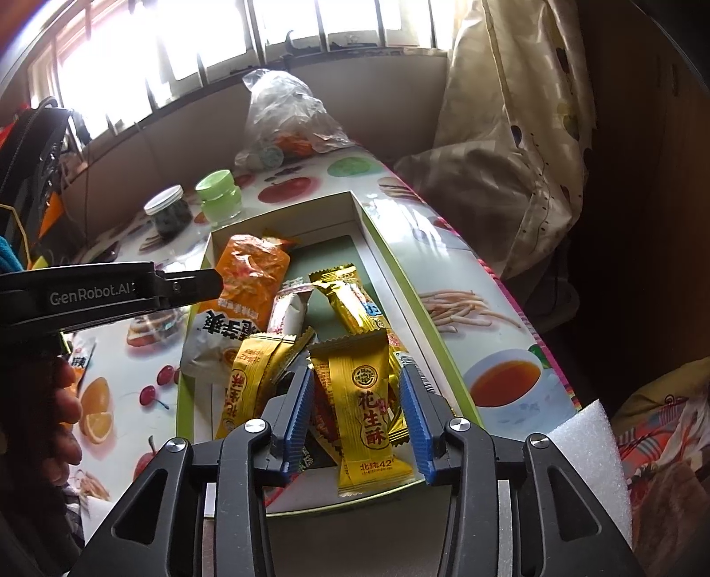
Which has the larger depth value, the open green-and-white box near (377, 235) or the gold peanut-candy bar near (362, 400)?

the open green-and-white box

How much farther into the scene does the surface at (473, 253) lie than the surface at (502, 324)? I need it in millimeters.

55 millimeters

which is nearer, the surface at (370, 262) or the surface at (346, 275)

the surface at (346, 275)

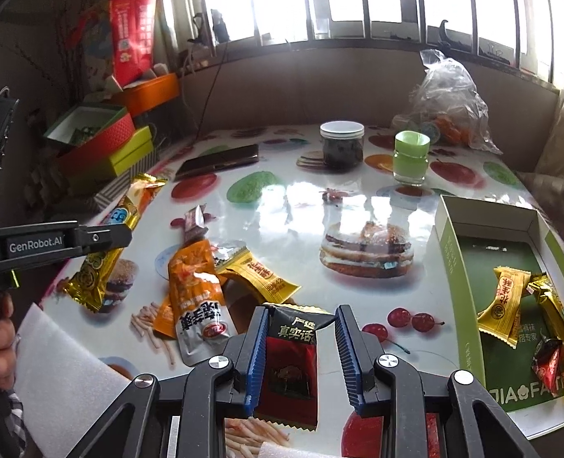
Which has the larger depth value, the surface at (422, 244) or the fruit-print tabletop near (300, 206)?

the fruit-print tabletop near (300, 206)

which is nearer, the surface at (396, 351) or the surface at (432, 142)

the surface at (396, 351)

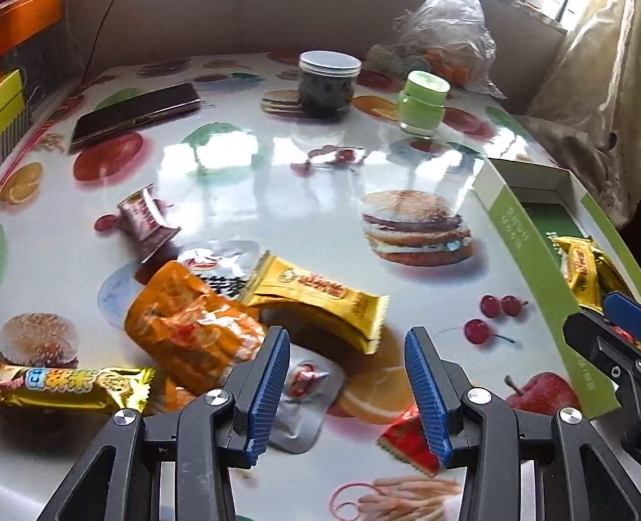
Which has the larger depth value, the surface at (312, 340) or the silver sachet near (303, 399)?

the surface at (312, 340)

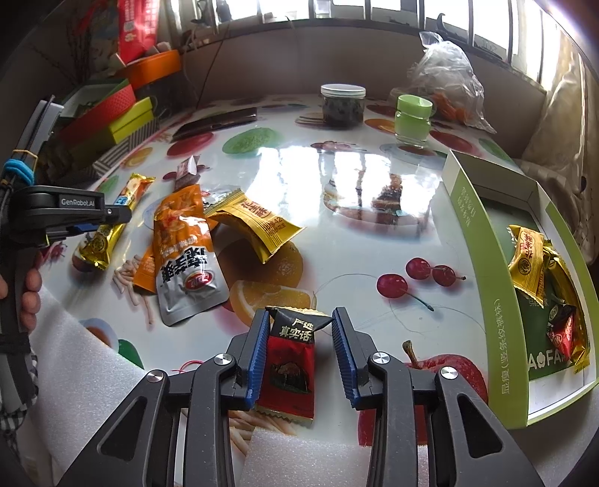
Which has the larger depth value, the green box near (483, 285) or the red packet near (290, 371)?

the green box

